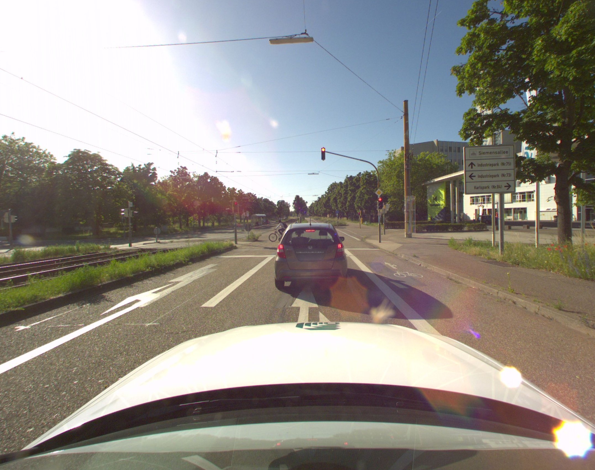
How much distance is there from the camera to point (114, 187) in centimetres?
4609

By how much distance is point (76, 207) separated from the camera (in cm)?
3710

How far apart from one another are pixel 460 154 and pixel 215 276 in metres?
9.71

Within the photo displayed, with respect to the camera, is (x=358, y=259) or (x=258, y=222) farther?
(x=258, y=222)

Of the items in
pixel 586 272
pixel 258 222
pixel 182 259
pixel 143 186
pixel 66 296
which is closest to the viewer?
pixel 66 296

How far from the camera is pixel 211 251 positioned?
13230mm

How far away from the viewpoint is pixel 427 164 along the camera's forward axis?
163 feet

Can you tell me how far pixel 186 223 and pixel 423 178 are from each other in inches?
2265

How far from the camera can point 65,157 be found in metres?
39.4

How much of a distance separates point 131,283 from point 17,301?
227 centimetres

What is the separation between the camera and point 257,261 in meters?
10.6

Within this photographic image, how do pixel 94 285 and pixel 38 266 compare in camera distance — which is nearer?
pixel 94 285

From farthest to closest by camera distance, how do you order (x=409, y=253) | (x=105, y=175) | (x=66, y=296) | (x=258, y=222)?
(x=258, y=222), (x=105, y=175), (x=409, y=253), (x=66, y=296)

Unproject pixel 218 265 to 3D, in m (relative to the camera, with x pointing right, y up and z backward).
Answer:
(-2.85, -1.06, -10.05)

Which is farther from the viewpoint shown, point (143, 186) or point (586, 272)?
point (143, 186)

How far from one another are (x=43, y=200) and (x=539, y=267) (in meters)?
50.5

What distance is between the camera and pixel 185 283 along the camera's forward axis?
7003 mm

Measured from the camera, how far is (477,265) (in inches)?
319

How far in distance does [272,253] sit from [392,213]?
140 feet

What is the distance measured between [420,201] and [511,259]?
48826mm

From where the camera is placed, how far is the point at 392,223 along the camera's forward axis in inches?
1673

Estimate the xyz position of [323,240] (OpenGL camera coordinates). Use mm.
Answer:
(734, -128, -7252)

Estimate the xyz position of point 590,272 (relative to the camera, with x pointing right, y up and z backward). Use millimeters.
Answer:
(6996, -881, -5992)
